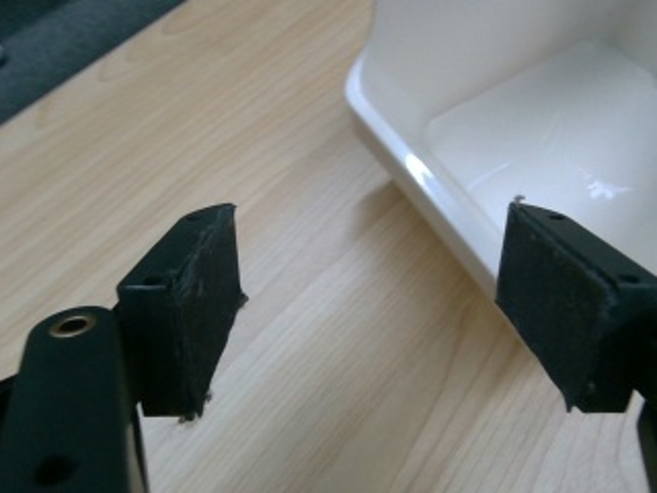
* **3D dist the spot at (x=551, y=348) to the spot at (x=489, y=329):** 3.7 inches
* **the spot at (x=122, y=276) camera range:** 7.8 inches
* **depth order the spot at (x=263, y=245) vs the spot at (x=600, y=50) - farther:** the spot at (x=600, y=50)
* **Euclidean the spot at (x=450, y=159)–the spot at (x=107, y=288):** 6.6 inches
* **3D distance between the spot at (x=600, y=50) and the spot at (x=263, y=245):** 8.3 inches
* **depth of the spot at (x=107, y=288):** 7.7 inches
